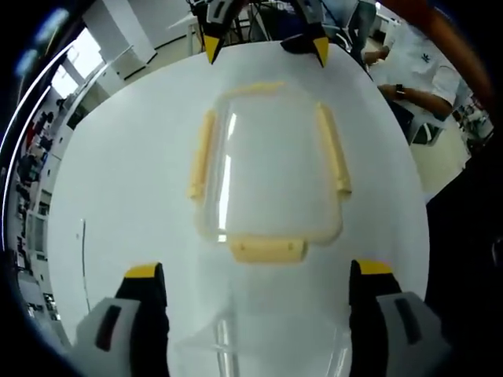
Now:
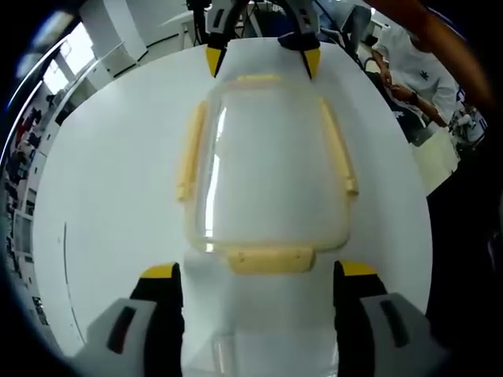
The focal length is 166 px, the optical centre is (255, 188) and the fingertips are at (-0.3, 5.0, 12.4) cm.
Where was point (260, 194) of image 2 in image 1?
[262, 192]
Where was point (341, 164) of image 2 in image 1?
[333, 166]
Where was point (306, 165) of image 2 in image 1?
[302, 167]
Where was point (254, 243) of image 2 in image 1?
[256, 235]
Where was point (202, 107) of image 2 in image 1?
[210, 116]
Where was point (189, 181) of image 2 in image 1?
[200, 181]
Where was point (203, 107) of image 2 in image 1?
[211, 116]
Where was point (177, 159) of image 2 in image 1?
[189, 162]
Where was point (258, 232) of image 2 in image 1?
[261, 225]
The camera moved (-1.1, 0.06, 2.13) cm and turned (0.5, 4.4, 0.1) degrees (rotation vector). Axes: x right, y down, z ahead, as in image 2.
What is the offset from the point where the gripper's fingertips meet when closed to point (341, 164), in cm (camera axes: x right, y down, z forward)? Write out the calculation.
Match in image 1: (333, 166)
Lens distortion: too large to triangulate
Depth by eye ≈ 13.8 cm
Right of the camera ≈ 8.0 cm
Down from the camera ≈ -2.2 cm
From the fingertips = (right, down, depth) - fingertips = (8.0, -2.2, 13.8) - (-0.3, 5.0, 12.4) = (8.3, -7.2, 1.4) cm
Would closing now pinch that exact spot? no
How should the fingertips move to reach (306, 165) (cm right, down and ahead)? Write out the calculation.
Match in image 1: (302, 167)
Lens distortion: small
With the camera's turn undone = (302, 167) rotated by (-0.5, -4.4, -0.1) degrees = (288, 169)
Shift in x = 288 - 306 = -18 px
Pixels from centre = 288 - 255 = 33 px
Depth = (focal length * move right - pixels from centre * move ahead) / shift = (166 * (-1.1) - 33 * 2.13) / (-18) = (-182.6 - 70.29) / (-18) = -252.89 / (-18) = 14.0 cm
Right of the camera ≈ 4.5 cm
Down from the camera ≈ -2.0 cm
From the fingertips = (right, down, depth) - fingertips = (4.5, -2.0, 14.0) - (-0.3, 5.0, 12.4) = (4.8, -7.0, 1.6) cm
Would closing now pinch that exact spot? no
